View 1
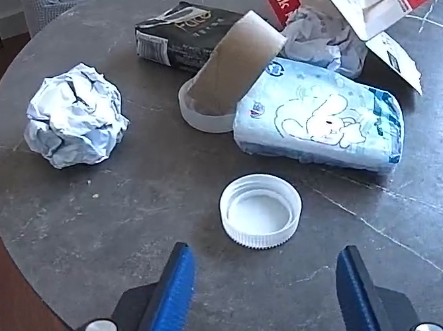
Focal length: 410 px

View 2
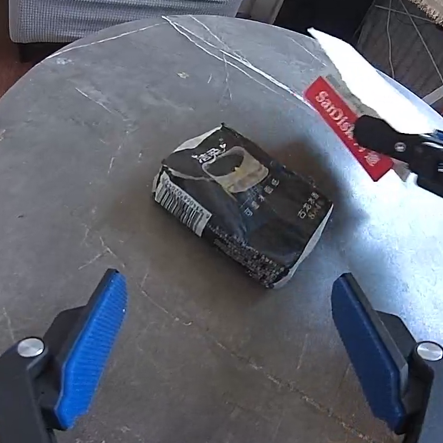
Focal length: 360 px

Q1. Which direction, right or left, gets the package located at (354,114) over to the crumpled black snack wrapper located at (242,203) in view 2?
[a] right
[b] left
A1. [b] left

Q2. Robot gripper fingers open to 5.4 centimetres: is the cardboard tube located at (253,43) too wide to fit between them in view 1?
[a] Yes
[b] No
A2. [b] No

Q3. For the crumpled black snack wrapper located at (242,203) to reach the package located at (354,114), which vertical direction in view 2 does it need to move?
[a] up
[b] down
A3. [a] up

